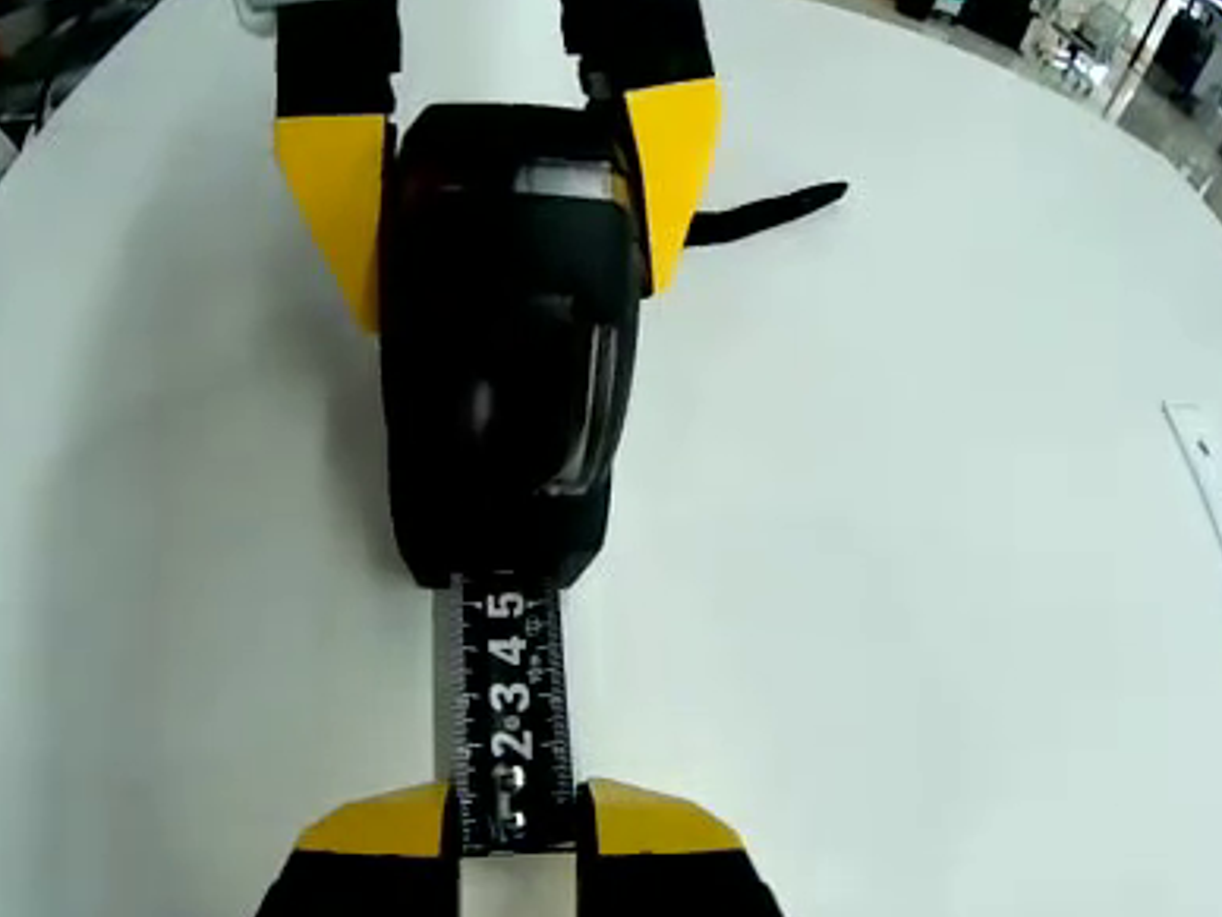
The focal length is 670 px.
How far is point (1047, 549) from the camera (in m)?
0.17
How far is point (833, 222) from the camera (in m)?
0.24
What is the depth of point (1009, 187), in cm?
29.9
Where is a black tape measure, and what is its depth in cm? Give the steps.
Location: (508, 704)
Opposite edges: (455, 718), (565, 718)
Size in pixels = 565 - 455 = 110 px
Physical size ≈ 2.1 cm
Distance = focal length * physical size / size in pixels = 670 * 2.1 / 110 = 12.8 cm
